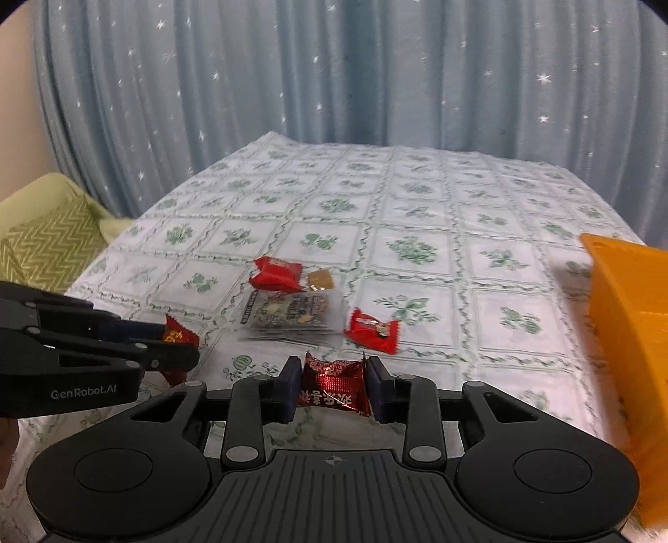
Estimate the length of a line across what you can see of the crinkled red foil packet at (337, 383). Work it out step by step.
Physical size ≈ 2.1 cm
Opposite edges: (334, 408), (341, 360)
Size in the image = √((341 − 334)² + (408 − 360)²) = 49 px
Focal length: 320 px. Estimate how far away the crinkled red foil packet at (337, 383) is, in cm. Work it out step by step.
Distance = focal length × physical size ÷ size in the image = 320 × 2.1 ÷ 49 = 13.7 cm
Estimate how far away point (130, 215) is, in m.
1.085
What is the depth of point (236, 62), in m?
0.631
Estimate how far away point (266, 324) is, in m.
0.224
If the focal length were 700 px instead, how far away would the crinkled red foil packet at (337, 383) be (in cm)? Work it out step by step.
Distance = focal length × physical size ÷ size in the image = 700 × 2.1 ÷ 49 = 30.0 cm
